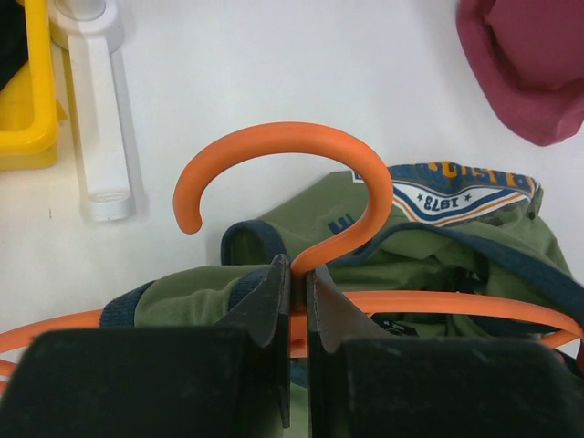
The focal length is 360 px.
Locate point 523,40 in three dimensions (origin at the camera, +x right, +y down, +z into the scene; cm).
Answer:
(27.1, -21.4, 42.1)

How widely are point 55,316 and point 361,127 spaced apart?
31.4 cm

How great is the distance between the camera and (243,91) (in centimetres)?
34.4

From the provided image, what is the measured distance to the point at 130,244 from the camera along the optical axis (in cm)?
27.3

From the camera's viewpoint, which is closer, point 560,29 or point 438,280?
point 438,280

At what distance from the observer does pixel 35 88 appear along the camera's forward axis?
22.8 cm

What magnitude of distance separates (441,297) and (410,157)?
25.3cm

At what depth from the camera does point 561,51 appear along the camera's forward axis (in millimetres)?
392

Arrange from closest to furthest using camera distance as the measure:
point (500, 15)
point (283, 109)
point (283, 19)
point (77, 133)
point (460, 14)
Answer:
point (77, 133), point (283, 109), point (283, 19), point (500, 15), point (460, 14)

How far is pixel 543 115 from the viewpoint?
423 mm

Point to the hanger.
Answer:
(283, 137)

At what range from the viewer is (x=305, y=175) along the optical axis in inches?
13.20

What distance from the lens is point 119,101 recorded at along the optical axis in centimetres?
30.5

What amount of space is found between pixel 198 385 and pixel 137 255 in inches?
10.49

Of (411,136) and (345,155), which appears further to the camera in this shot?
(411,136)

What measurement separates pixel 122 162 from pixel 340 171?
7.58 inches

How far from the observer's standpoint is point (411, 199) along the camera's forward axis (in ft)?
1.055

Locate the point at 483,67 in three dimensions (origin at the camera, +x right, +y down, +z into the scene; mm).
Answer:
(240, -195, 453)
